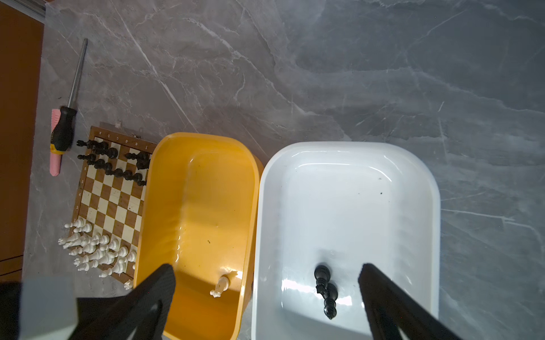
- the square brown-and-cream chessboard seen at <116, 206> depth along approach from the fingertips: 22.4 cm.
- left or right from the fingertips to the square brown-and-cream chessboard seen at <116, 206>: Left.
